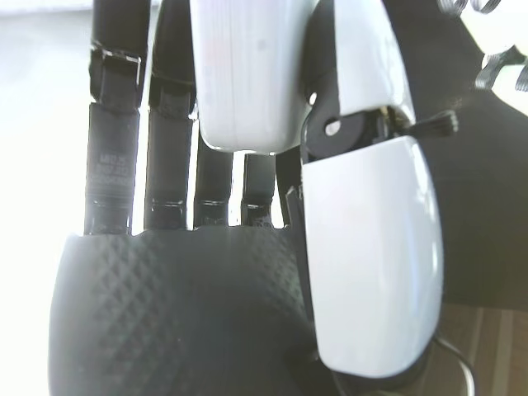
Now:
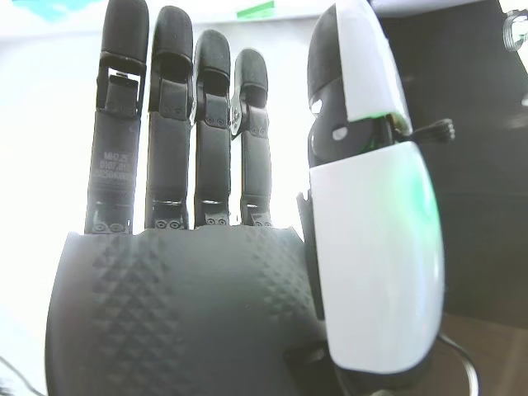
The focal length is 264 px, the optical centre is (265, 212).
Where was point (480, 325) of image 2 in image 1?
[448, 309]
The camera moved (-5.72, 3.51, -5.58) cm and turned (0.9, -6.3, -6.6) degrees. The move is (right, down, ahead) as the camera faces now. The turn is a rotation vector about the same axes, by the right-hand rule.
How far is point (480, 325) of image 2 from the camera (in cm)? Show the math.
Match in image 1: (448, 309)
Lens distortion: too large to triangulate
Depth ≈ 85.0 cm
